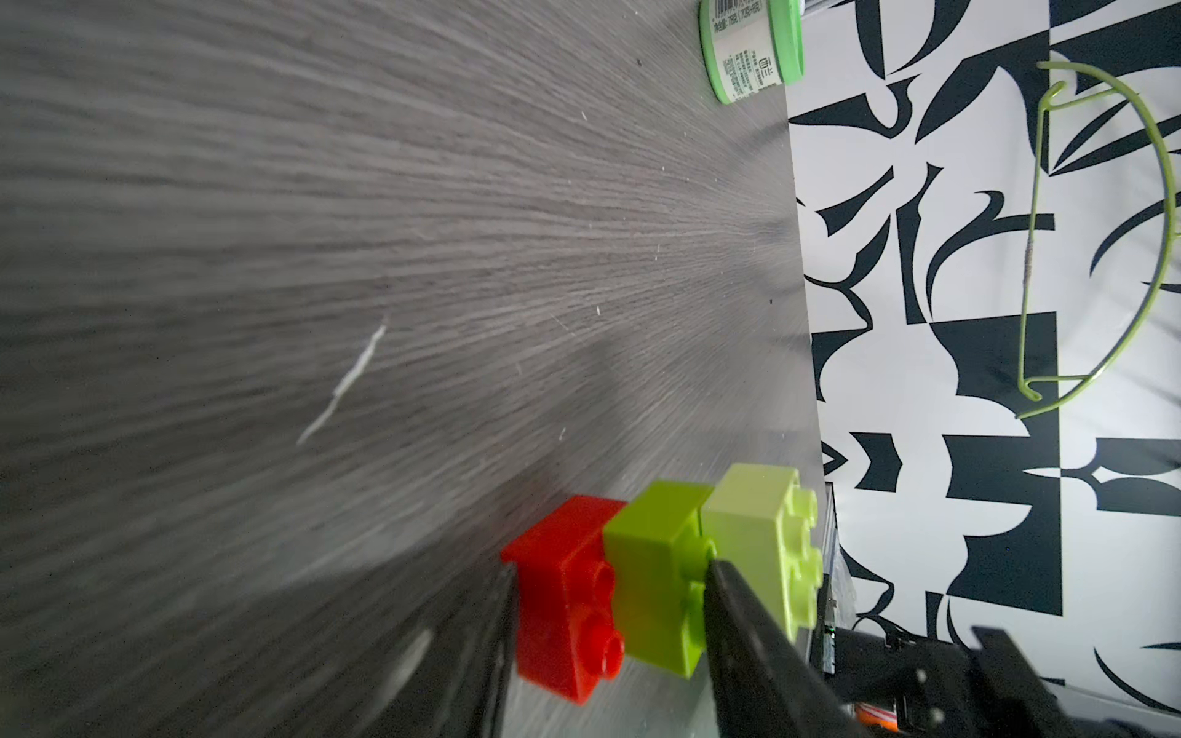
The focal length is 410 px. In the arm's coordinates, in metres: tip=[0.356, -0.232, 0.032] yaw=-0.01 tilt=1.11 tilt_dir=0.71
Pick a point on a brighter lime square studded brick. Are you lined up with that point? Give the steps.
Brighter lime square studded brick: pixel (760, 511)
Spot straight below the gripper: (597, 591)
Error right in the picture: about 0.015 m
Error up in the picture: about 0.017 m
Picture right, in the arm's axes = (cos(yaw), sin(yaw)) = (cos(-0.01), sin(-0.01)) = (1.000, -0.010)
Picture up, in the arm's axes = (-sin(yaw), cos(yaw)) = (0.010, 1.000)
Move = error right * picture right + error up * picture up = 0.015 * (1.000, -0.010) + 0.017 * (0.010, 1.000) = (0.015, 0.017) m
New position = tip + move = (0.356, -0.232) + (0.015, 0.017) = (0.371, -0.215) m
Distance to move = sqrt(0.015^2 + 0.017^2) = 0.023 m
Lined up (within 0.02 m)? 0.023 >= 0.02, so no
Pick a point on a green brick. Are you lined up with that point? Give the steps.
Green brick: pixel (658, 549)
Spot straight below the gripper: (597, 591)
Error right in the picture: about -0.001 m
Error up in the picture: about 0.011 m
Picture right, in the arm's axes = (cos(yaw), sin(yaw)) = (cos(-0.01), sin(-0.01)) = (1.000, -0.010)
Picture up, in the arm's axes = (-sin(yaw), cos(yaw)) = (0.010, 1.000)
Move = error right * picture right + error up * picture up = -0.001 * (1.000, -0.010) + 0.011 * (0.010, 1.000) = (-0.001, 0.011) m
New position = tip + move = (0.356, -0.232) + (-0.001, 0.011) = (0.355, -0.221) m
Distance to move = sqrt((-0.001)^2 + 0.011^2) = 0.011 m
Lined up (within 0.02 m)? 0.011 < 0.02, so yes
